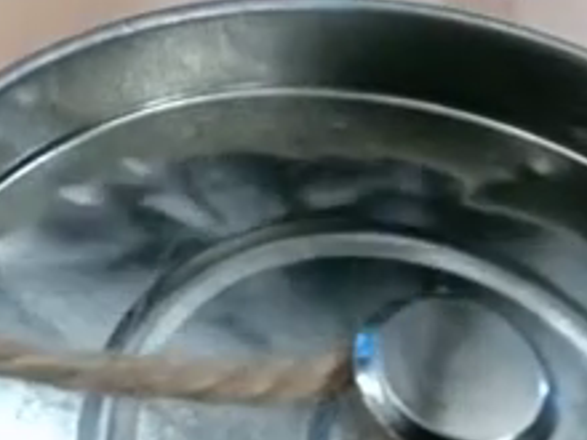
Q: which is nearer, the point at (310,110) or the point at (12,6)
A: point at (310,110)
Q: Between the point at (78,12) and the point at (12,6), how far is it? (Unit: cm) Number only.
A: 2.0
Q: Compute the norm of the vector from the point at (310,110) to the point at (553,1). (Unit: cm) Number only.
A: 17.4
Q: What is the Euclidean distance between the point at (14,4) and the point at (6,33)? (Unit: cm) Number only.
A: 1.2
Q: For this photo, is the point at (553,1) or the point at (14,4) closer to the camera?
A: point at (14,4)
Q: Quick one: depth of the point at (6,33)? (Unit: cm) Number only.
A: 25.1
